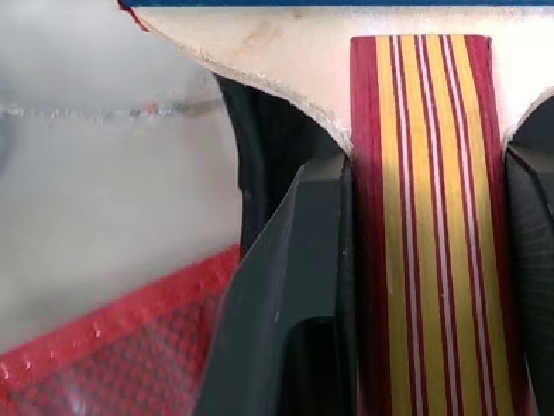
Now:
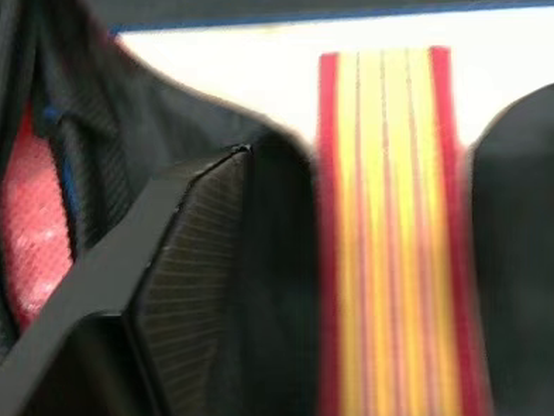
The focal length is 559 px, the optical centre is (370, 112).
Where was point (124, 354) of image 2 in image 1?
on the gripper
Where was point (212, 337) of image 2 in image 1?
on the gripper
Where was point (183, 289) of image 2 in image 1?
on the gripper
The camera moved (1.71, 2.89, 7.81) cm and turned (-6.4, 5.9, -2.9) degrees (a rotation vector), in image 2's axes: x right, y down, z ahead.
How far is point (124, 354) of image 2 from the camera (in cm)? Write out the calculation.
In image 1: it moves with the camera, so can't triangulate
Depth by eye ≈ 6.1 cm
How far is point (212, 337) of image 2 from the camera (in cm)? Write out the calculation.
In image 1: it moves with the camera, so can't triangulate
Depth by eye ≈ 8.0 cm
